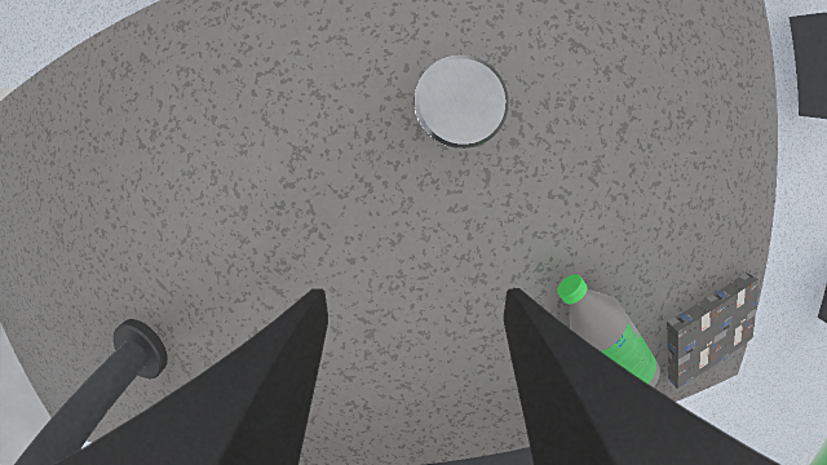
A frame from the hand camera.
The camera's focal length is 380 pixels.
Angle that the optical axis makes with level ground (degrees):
73
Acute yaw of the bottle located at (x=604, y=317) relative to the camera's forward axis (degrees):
39
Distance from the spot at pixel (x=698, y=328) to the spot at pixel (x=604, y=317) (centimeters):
20.0
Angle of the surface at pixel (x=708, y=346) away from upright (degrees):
90
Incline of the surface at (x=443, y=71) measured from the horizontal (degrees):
1
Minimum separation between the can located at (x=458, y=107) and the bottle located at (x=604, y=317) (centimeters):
17.1
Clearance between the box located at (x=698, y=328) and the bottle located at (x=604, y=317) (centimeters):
4.1
